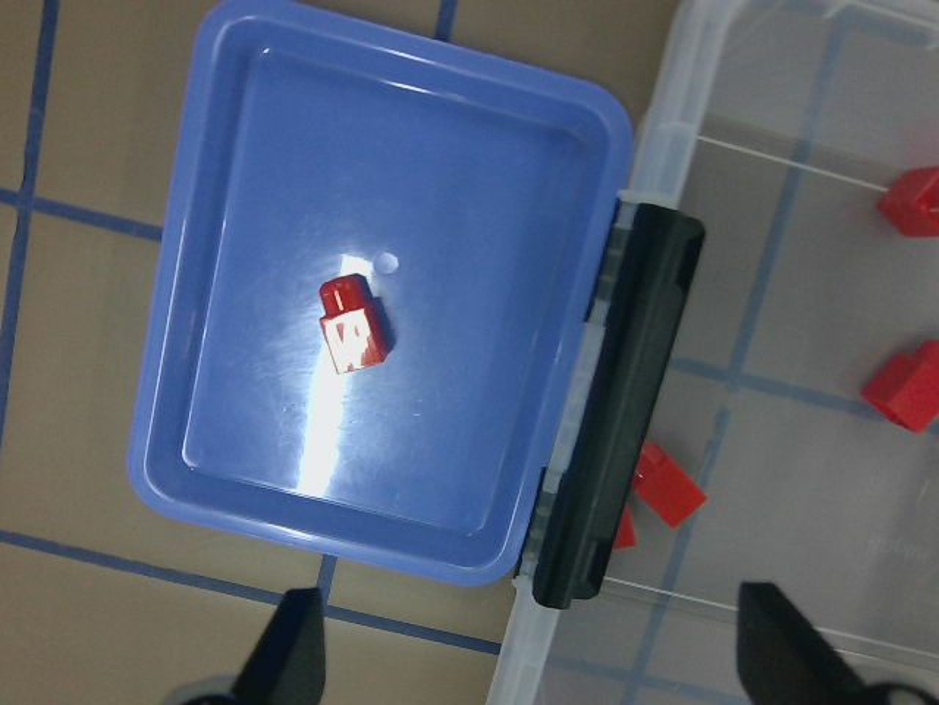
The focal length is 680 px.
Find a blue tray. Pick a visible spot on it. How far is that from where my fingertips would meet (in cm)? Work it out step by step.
Where the fingertips would meet: pixel (526, 599), depth ≈ 16.0 cm
Blue tray: pixel (236, 176), depth ≈ 43.1 cm
Forward = object depth - fingertip depth = 43.1 - 16.0 = 27.1 cm
Right of the fingertips ≈ -16.2 cm
Down from the fingertips ≈ -17.0 cm
Straight-line distance = √(forward² + right² + down²) = √(27.1² + (-16.2)² + (-17.0)²) = 35.9 cm
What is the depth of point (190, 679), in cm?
49.9
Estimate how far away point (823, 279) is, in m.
0.447
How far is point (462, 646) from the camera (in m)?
0.497
